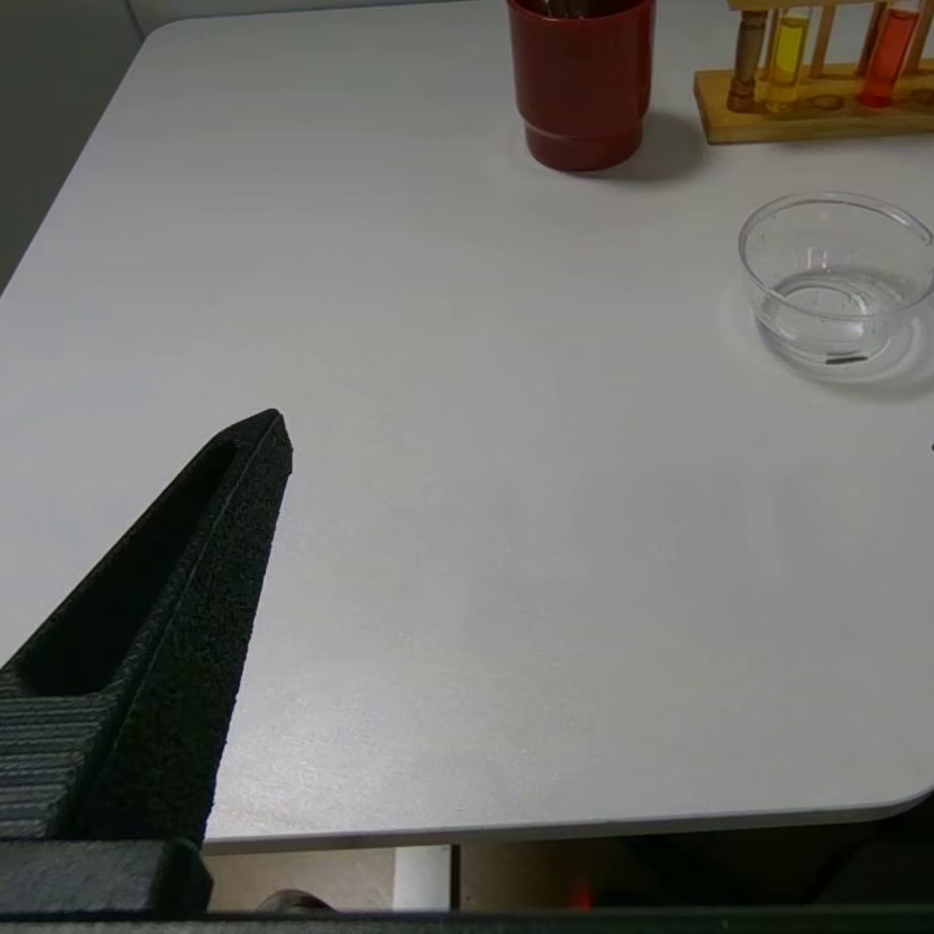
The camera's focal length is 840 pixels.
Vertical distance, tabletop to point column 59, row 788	212 millimeters
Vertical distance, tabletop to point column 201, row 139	0 millimeters
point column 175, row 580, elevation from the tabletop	204 millimeters
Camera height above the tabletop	278 millimeters
